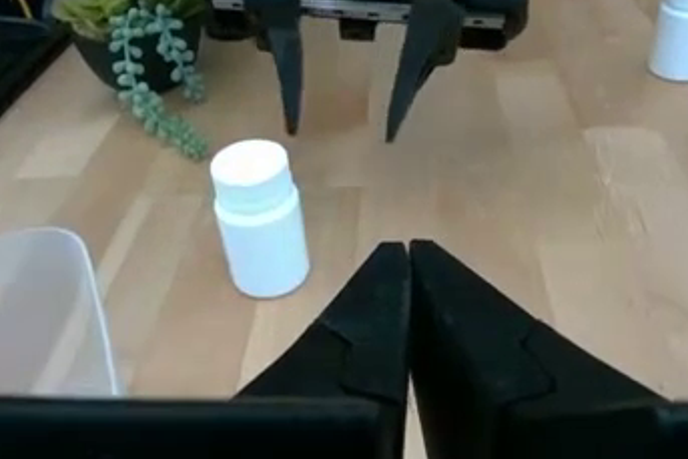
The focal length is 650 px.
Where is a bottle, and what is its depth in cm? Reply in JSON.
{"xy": [259, 199], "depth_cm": 29.4}
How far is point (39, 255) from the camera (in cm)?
26.0
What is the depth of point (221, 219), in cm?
30.3
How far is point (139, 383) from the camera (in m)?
0.288
